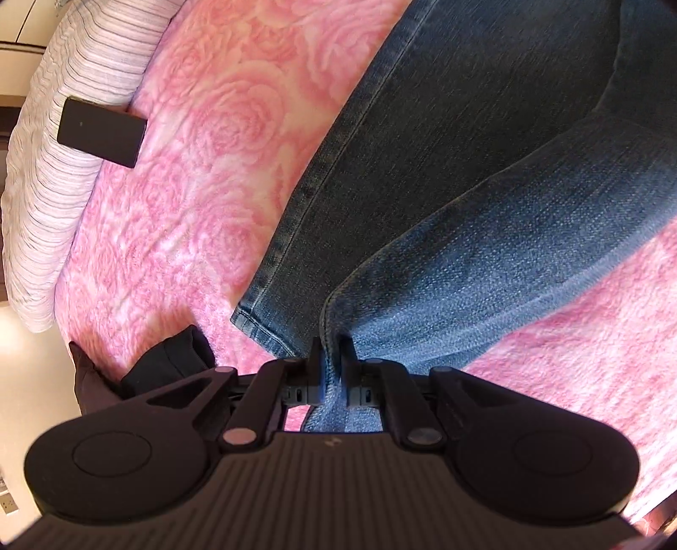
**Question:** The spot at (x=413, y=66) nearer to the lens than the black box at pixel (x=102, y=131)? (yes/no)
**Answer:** yes

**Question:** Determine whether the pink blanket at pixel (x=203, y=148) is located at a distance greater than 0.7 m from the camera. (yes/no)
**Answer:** no

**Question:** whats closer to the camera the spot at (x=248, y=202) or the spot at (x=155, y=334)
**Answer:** the spot at (x=248, y=202)

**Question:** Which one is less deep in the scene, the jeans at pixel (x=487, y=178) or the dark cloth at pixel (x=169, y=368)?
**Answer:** the jeans

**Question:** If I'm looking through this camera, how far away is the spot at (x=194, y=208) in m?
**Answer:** approximately 0.309 m

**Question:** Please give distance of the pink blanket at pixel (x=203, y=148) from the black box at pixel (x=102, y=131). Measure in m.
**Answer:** approximately 0.213 m

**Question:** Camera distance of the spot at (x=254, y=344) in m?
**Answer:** approximately 0.296 m

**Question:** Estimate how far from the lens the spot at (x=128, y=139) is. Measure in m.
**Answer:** approximately 0.337 m

